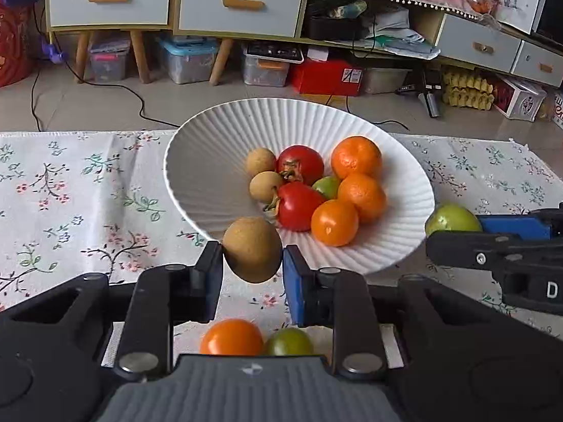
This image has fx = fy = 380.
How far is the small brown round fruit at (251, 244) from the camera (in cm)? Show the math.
True size ≈ 2.7 cm
Opposite edges: (242, 218), (265, 281)
Size in the image = sqrt((265 - 242)^2 + (281 - 218)^2) = 67 px
Depth = focal length * true size / size in the image = 380 * 2.7 / 67 = 15.3 cm
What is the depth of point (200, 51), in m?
1.135
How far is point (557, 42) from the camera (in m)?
1.235
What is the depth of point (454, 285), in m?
0.255
